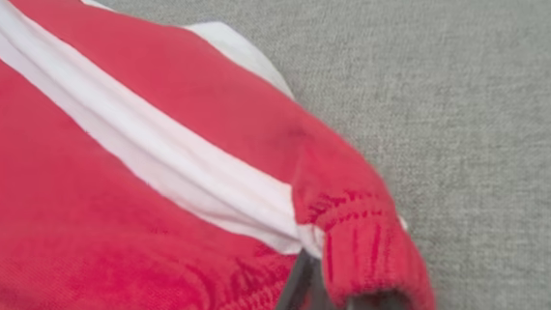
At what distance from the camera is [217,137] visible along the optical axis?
0.418 feet

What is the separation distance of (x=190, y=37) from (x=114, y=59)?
0.083ft

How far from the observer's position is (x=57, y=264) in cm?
12.1

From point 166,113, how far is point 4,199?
0.060m

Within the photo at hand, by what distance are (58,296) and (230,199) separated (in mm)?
44

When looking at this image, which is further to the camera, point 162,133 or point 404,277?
point 162,133

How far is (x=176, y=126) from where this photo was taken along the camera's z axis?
135mm

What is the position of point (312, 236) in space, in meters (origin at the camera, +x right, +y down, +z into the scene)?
(0.007, 0.016, 0.092)

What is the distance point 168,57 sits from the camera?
0.502 feet

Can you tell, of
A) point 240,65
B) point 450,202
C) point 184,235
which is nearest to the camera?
point 450,202

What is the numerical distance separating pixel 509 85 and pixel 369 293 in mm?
68

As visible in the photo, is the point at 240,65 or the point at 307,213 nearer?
the point at 307,213

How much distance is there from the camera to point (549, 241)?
87 millimetres

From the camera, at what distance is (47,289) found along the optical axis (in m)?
0.116

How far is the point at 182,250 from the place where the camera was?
11.6 centimetres

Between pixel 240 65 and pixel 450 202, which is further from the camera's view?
pixel 240 65

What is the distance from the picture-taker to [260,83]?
13.7cm

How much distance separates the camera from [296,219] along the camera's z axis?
97 mm

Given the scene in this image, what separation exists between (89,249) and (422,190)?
0.082 meters

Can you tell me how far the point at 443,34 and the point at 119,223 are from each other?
0.103m

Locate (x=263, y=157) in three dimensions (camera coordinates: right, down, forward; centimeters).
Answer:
(-0.3, 0.1, 11.8)

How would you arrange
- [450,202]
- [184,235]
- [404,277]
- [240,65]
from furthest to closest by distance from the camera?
[240,65] → [184,235] → [450,202] → [404,277]

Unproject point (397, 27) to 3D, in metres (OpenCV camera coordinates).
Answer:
(0.037, -0.038, 0.143)
